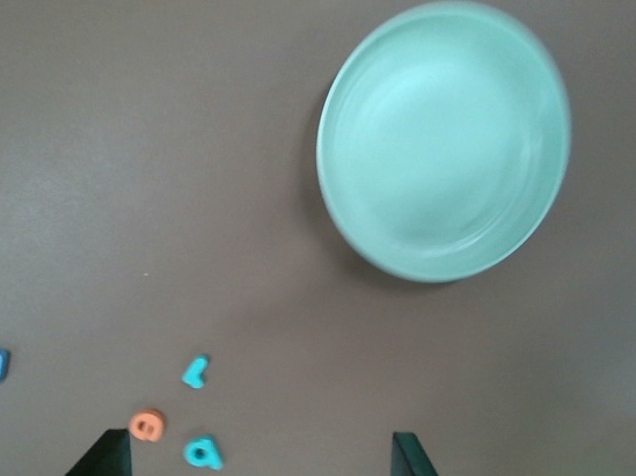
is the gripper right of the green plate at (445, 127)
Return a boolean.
False
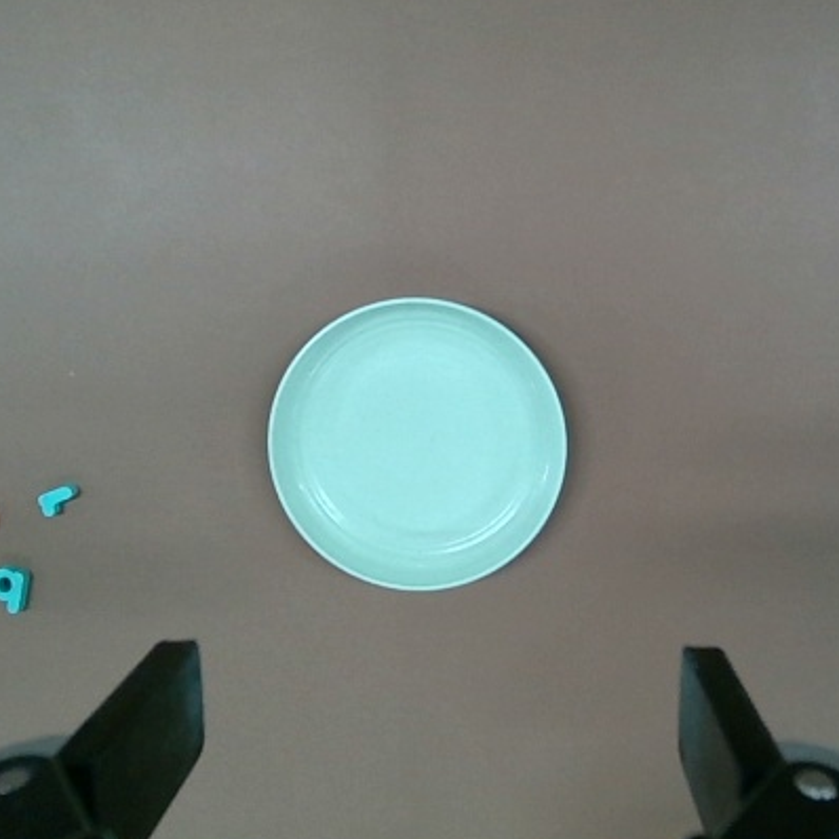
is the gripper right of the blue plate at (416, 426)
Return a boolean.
True
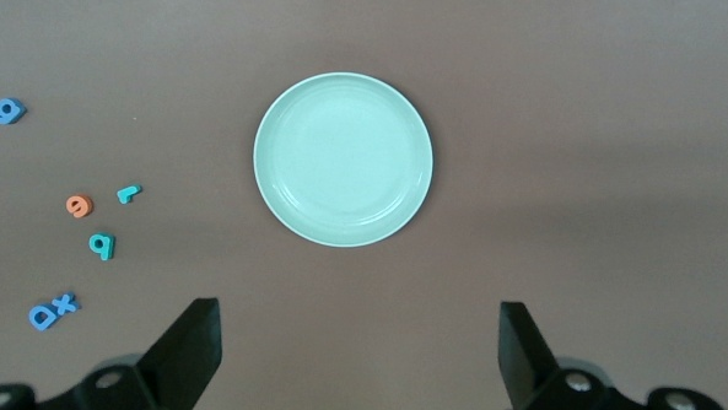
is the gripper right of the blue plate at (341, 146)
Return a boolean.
True
